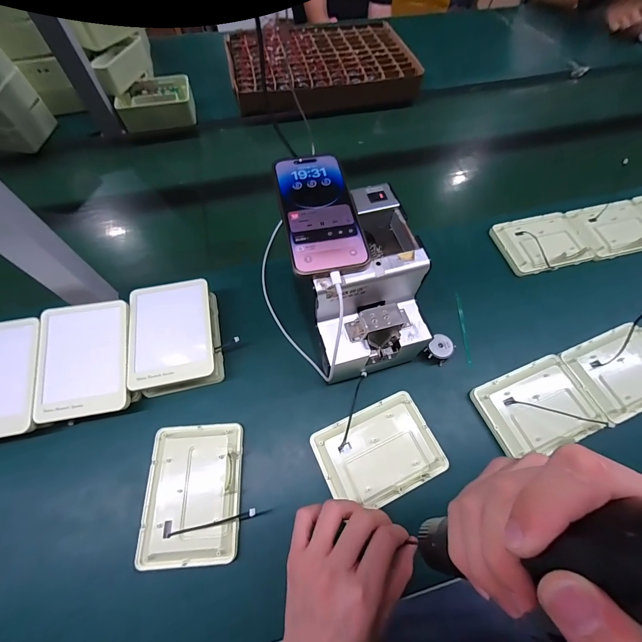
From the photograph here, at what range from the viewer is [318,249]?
310mm

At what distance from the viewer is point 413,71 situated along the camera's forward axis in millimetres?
688

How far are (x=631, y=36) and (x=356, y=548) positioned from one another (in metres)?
1.38

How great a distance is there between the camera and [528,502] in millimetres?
133

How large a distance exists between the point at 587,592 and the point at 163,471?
363 mm

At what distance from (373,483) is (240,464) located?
5.99 inches

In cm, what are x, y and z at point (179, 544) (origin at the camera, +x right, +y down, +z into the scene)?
(-14.2, 22.6, 31.5)

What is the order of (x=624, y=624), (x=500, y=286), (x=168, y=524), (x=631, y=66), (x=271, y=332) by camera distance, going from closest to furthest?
(x=624, y=624) → (x=168, y=524) → (x=271, y=332) → (x=500, y=286) → (x=631, y=66)

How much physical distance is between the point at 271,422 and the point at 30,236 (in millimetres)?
324

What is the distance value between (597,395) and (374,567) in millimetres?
354

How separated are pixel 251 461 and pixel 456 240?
0.46 meters

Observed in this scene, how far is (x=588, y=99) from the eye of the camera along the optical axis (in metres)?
0.96

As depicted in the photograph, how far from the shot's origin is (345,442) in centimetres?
36.0

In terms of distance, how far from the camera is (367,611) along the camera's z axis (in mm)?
222

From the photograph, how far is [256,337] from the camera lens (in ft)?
1.42

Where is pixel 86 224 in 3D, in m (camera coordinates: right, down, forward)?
(-0.387, -0.160, 0.515)

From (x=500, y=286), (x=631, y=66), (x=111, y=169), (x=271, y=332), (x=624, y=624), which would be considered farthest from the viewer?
(x=631, y=66)

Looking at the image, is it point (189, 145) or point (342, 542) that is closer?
point (342, 542)

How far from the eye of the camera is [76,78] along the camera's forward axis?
0.55 m

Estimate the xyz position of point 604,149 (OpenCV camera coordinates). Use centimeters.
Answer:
(91.7, -55.5, 101.3)

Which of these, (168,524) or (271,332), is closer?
(168,524)

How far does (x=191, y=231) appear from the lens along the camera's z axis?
1.835 ft

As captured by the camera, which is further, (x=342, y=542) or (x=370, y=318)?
(x=370, y=318)
